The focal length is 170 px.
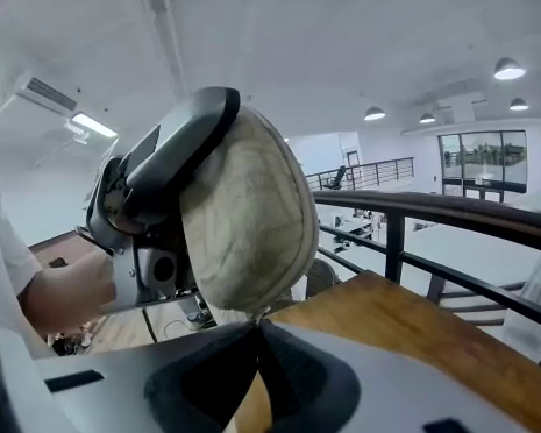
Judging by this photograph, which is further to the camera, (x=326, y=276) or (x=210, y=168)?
(x=326, y=276)

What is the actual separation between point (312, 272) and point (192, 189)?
0.963 metres

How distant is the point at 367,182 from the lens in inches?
204.47

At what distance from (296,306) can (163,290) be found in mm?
508

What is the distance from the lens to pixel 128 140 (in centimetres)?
312.4

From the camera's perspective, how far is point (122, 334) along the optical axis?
1.343 meters

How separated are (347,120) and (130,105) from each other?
15.789 feet

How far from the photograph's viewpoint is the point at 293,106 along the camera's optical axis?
3.667m

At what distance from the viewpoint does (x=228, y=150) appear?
3.63 inches

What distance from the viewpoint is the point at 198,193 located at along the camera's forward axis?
97 mm

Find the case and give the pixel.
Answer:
(244, 218)

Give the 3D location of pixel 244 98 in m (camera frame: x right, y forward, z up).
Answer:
(-0.495, 3.280, 2.434)

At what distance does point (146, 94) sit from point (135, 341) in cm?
362.5

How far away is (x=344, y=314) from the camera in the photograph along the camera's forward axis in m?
0.450

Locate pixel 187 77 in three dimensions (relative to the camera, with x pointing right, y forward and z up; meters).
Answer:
(-1.348, 2.426, 2.393)

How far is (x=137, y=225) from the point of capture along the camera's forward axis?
11.9cm

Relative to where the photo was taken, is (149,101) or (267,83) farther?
(267,83)
